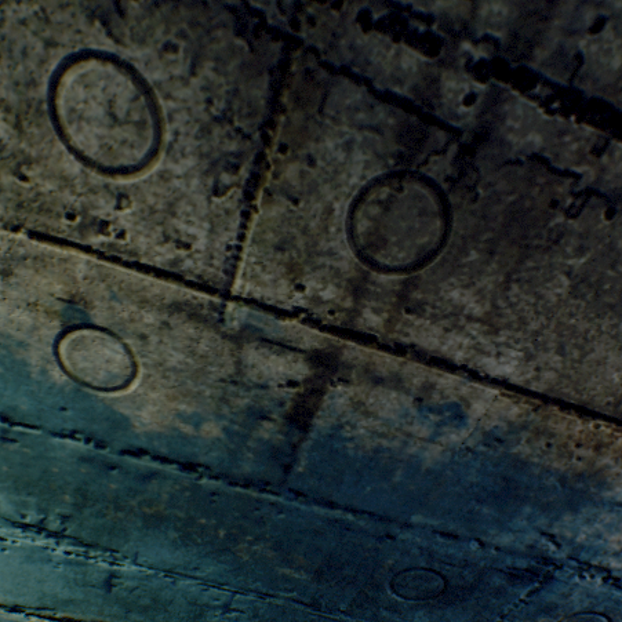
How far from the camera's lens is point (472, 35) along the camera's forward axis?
0.42m

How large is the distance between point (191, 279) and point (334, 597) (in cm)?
74

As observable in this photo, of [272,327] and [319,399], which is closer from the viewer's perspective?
[272,327]

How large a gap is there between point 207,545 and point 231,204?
2.17ft

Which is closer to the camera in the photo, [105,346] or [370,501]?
[105,346]

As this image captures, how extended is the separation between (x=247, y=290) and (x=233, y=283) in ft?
0.06

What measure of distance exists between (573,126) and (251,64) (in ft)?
1.06

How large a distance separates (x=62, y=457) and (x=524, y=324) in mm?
749

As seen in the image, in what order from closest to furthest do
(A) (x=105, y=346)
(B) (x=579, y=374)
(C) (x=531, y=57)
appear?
(C) (x=531, y=57) < (B) (x=579, y=374) < (A) (x=105, y=346)

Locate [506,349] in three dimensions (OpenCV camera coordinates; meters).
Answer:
(0.26, 0.05, 0.57)

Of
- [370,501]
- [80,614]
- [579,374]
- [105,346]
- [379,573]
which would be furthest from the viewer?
[80,614]

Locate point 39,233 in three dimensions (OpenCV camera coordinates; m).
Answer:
(-0.32, -0.09, 0.56)

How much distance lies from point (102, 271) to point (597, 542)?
0.91 m

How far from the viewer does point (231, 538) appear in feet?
2.67

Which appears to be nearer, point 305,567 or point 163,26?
point 163,26

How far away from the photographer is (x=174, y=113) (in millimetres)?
477

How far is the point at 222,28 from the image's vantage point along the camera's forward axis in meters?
0.44

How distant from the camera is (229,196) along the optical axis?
0.51 m

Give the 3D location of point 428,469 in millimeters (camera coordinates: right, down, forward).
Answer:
(189, 256, 683)

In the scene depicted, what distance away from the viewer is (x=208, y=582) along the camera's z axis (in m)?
0.89

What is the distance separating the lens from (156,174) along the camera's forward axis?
1.67 ft

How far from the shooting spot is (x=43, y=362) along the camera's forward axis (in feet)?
2.14

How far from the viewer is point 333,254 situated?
530 millimetres
